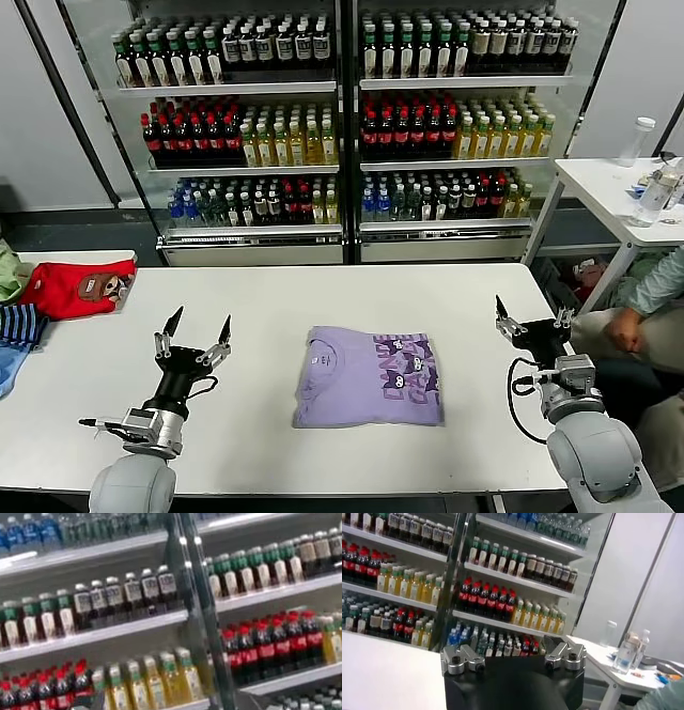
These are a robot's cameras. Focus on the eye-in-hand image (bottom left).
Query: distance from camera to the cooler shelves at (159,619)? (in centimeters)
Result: From the viewpoint of this photo, the cooler shelves at (159,619) is 134.3 cm away.
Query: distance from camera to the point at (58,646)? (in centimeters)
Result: From the viewpoint of this photo, the point at (58,646) is 130.0 cm away.
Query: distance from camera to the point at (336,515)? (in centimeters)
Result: From the viewpoint of this photo, the point at (336,515) is 174.1 cm away.
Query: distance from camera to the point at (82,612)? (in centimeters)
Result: From the viewpoint of this photo, the point at (82,612) is 133.4 cm away.
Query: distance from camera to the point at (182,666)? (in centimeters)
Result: From the viewpoint of this photo, the point at (182,666) is 137.2 cm away.
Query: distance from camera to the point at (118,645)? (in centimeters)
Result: From the viewpoint of this photo, the point at (118,645) is 161.0 cm away.
